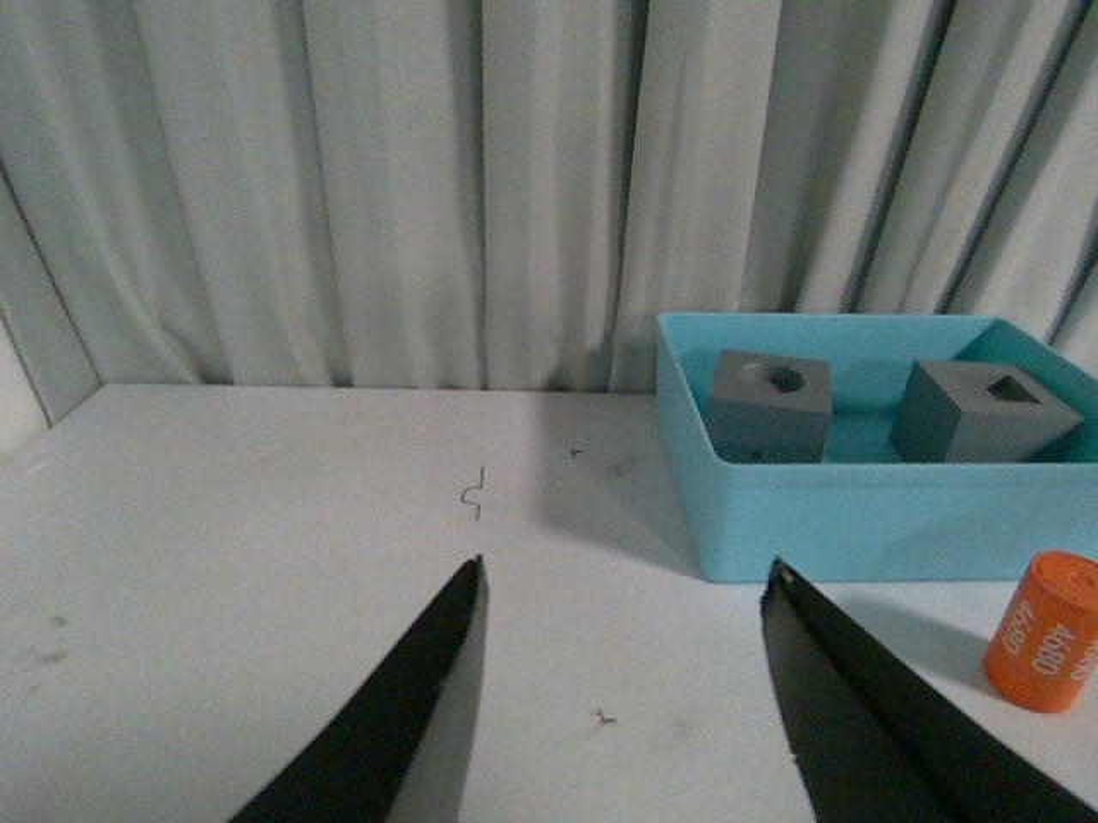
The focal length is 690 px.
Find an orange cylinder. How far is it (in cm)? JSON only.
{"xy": [1045, 633], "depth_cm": 35.3}
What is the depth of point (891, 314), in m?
0.628
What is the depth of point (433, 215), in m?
0.572
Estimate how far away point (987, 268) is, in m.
0.606
